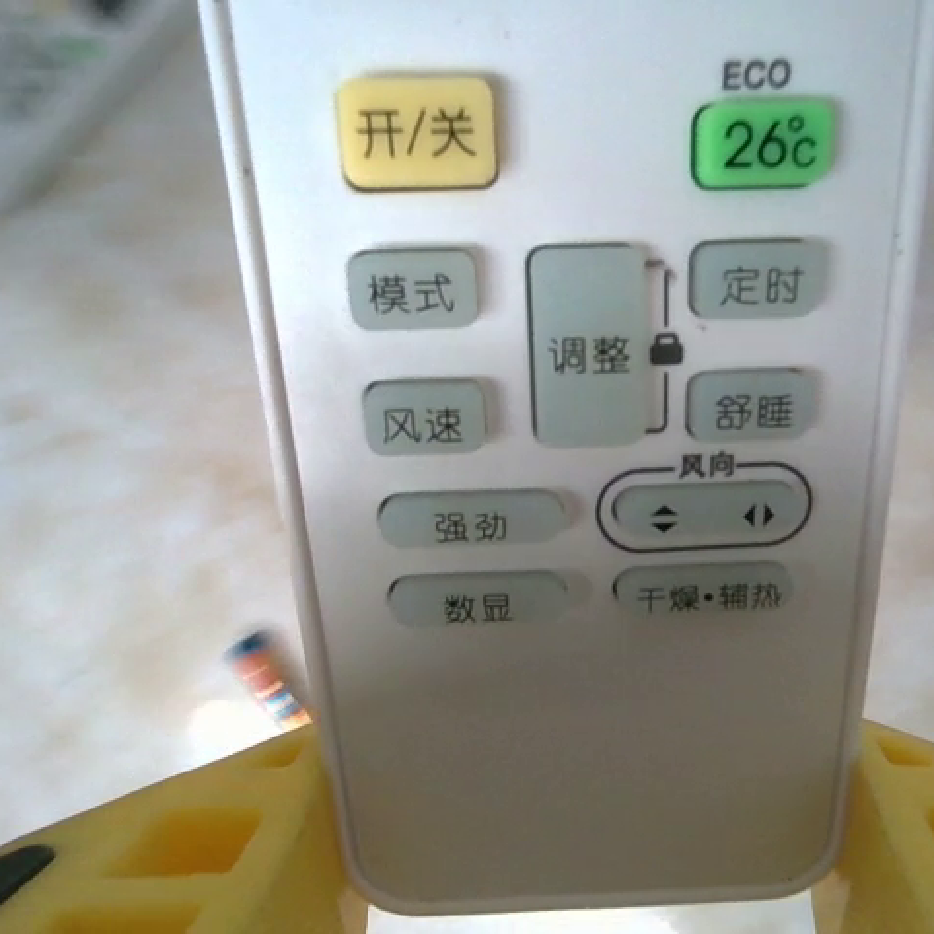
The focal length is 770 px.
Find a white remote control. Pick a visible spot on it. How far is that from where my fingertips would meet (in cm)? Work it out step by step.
Where the fingertips would meet: pixel (575, 764), depth ≈ 9.3 cm
White remote control: pixel (580, 251), depth ≈ 5.9 cm
Ahead = object depth - fingertip depth = 5.9 - 9.3 = -3.4 cm
Right of the fingertips ≈ 0.0 cm
Down from the fingertips ≈ -5.3 cm
Straight-line distance = √(ahead² + right² + down²) = √((-3.4)² + 0.0² + (-5.3)²) = 6.3 cm
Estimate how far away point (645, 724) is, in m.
0.07
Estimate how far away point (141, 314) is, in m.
0.30
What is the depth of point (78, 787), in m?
0.30
